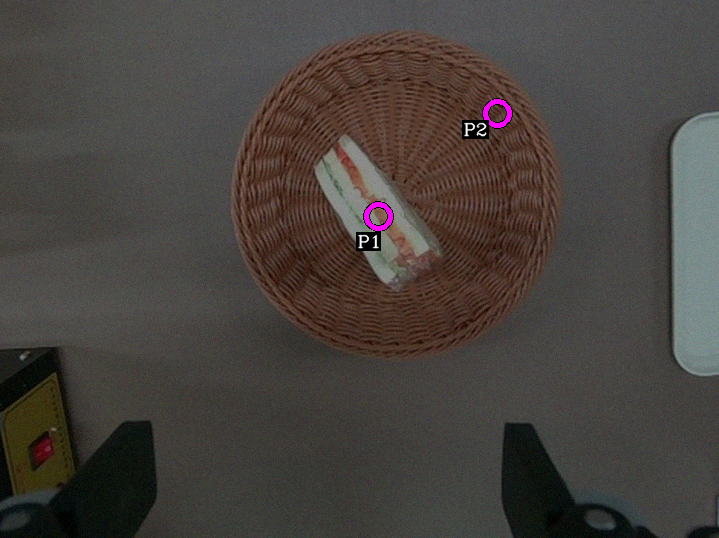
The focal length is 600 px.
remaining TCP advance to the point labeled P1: 33.3 centimeters.
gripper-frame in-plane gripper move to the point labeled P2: Right: 12.2 centimeters, up: 10.4 centimeters.
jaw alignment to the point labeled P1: Right: 1.5 centimeters, up: 1.9 centimeters.
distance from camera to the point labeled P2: 53.2 centimeters.
